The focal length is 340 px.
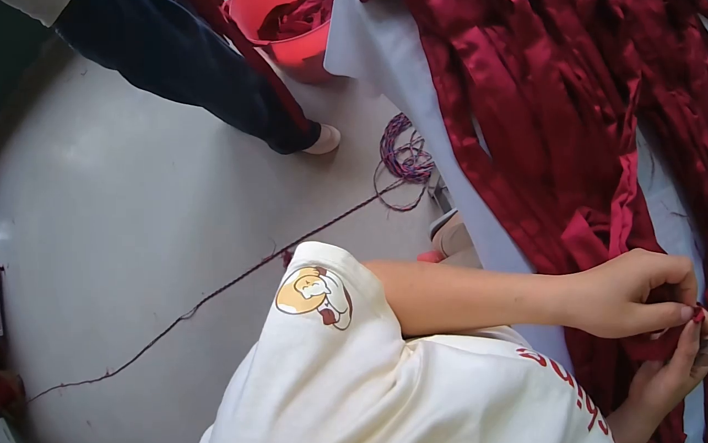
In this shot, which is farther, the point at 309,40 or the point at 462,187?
the point at 309,40

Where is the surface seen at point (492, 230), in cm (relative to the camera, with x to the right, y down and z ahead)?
(15.1, 1.1, 35.2)

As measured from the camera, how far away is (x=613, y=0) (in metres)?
0.265

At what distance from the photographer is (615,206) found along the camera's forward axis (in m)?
0.275

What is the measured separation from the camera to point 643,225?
29.7 cm

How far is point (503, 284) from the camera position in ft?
0.826

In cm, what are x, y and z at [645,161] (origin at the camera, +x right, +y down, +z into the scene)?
(38.2, -6.9, 31.7)

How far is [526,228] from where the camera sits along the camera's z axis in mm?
339

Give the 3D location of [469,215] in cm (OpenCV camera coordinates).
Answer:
(12.8, -0.5, 36.1)

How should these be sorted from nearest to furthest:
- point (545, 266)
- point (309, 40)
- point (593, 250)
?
point (593, 250), point (545, 266), point (309, 40)

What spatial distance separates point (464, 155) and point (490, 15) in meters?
0.167

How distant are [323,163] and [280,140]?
184 mm

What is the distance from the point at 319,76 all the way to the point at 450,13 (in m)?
0.892

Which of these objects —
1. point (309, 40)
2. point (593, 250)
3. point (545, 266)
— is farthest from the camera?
point (309, 40)

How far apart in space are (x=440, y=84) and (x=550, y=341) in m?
0.334

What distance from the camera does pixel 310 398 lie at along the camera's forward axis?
5.75 inches

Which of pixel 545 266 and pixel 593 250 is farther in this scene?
pixel 545 266

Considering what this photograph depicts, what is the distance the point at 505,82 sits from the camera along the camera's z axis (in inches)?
11.80

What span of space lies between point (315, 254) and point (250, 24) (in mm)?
1141

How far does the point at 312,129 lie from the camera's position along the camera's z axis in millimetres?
1077

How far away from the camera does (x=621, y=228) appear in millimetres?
258

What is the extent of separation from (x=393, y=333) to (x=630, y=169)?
1.008 ft
